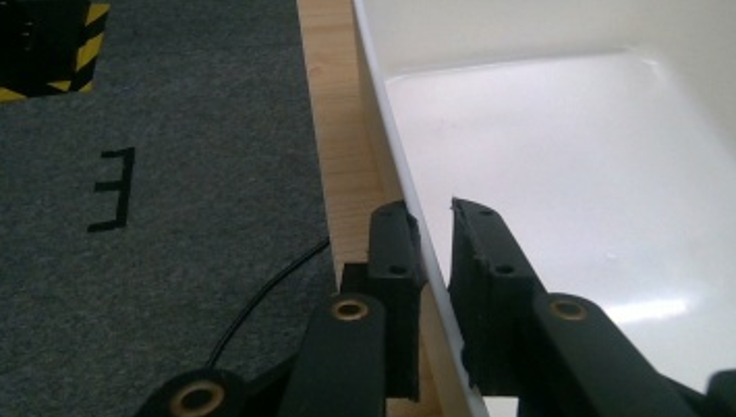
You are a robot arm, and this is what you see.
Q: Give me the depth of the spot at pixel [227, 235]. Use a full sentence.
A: In camera coordinates, the spot at pixel [227, 235] has a depth of 883 millimetres.
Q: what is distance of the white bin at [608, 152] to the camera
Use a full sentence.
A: The distance from the camera to the white bin at [608, 152] is 229 millimetres.
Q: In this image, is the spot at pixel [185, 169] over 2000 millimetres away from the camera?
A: No
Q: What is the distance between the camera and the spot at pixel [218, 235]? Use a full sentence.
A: The spot at pixel [218, 235] appears at a camera distance of 883 millimetres.
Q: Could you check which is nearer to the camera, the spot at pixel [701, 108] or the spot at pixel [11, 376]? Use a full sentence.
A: Of the spot at pixel [701, 108] and the spot at pixel [11, 376], the one in front from the camera's view is the spot at pixel [701, 108].
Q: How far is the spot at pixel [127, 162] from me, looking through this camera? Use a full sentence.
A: The range from the camera to the spot at pixel [127, 162] is 967 millimetres.
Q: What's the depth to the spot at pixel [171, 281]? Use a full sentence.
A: The image puts the spot at pixel [171, 281] at a depth of 835 millimetres.
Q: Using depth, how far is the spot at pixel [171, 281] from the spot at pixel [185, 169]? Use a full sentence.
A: Going straight from the spot at pixel [171, 281] to the spot at pixel [185, 169] covers 250 millimetres.
